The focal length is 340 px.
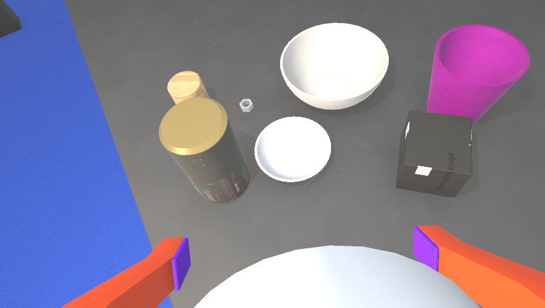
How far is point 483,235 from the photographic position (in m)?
0.349

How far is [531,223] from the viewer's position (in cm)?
34.9

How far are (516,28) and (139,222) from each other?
1.217 meters

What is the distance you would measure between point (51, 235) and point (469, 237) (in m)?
1.404

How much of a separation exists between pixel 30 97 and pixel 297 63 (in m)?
1.730

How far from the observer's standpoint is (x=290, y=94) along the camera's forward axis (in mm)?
478

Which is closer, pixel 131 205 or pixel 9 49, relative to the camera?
pixel 131 205

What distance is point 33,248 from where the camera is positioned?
1266 mm

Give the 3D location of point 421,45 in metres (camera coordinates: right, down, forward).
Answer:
(0.212, -0.155, 0.491)

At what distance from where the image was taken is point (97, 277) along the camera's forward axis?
1.178 metres

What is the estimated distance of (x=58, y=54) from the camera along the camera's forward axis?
6.008 feet

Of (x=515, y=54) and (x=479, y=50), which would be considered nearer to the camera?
(x=515, y=54)

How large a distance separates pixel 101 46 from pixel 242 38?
246 millimetres

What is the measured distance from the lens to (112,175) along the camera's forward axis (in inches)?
54.54

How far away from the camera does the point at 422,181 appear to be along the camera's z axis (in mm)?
359

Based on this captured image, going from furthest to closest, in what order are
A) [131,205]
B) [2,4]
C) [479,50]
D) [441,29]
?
[2,4], [131,205], [441,29], [479,50]

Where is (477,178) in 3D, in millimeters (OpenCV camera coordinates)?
(226, 27, 381)
